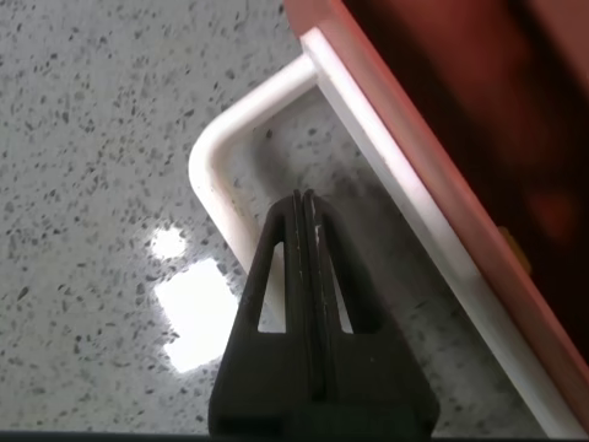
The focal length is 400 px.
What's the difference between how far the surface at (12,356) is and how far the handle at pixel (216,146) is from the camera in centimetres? 7.1
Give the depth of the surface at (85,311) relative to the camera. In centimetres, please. 16.8
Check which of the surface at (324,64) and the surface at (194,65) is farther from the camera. surface at (194,65)
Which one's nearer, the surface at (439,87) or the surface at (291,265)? surface at (291,265)
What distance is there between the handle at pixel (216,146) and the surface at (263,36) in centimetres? 7.6
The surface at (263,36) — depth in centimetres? 15.5
